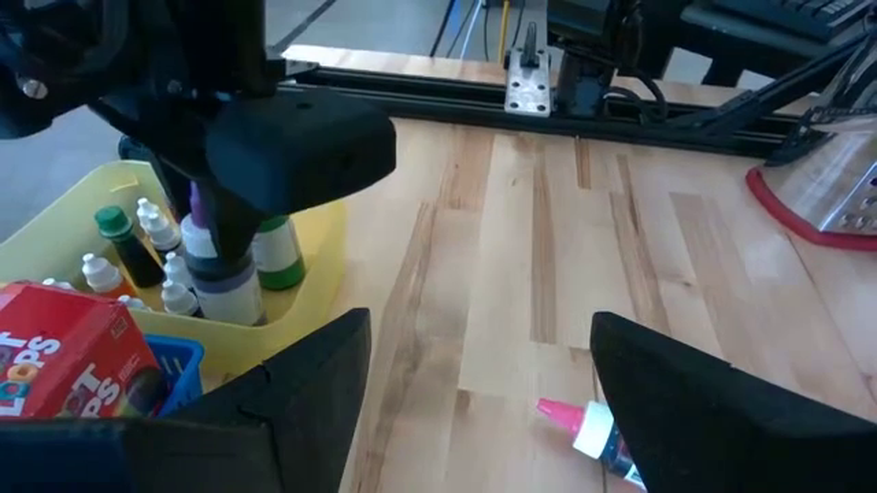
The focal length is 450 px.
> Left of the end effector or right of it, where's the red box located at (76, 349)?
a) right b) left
b
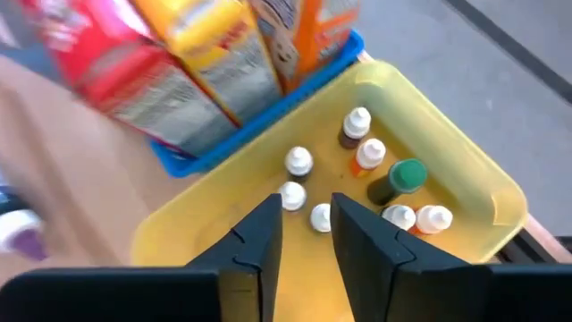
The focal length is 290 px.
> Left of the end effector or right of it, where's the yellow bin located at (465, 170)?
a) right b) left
a
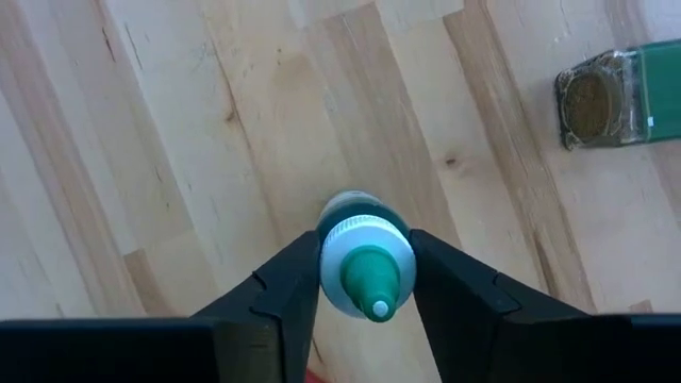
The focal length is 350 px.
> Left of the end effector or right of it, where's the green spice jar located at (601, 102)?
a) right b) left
a
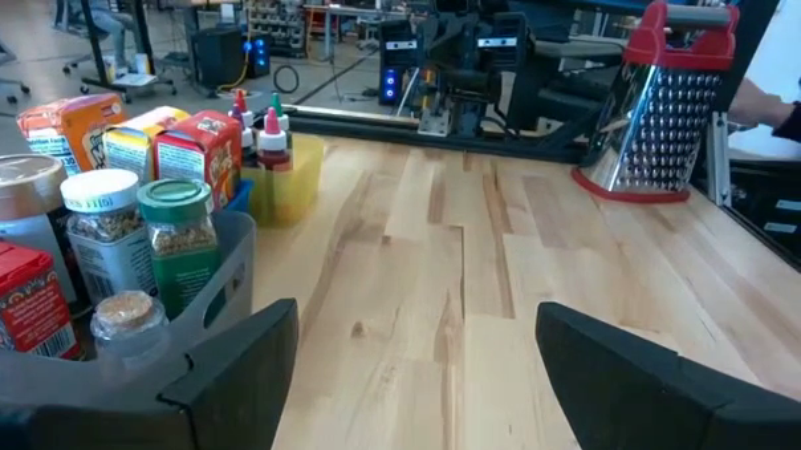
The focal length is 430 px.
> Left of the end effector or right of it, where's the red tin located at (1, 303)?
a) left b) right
a
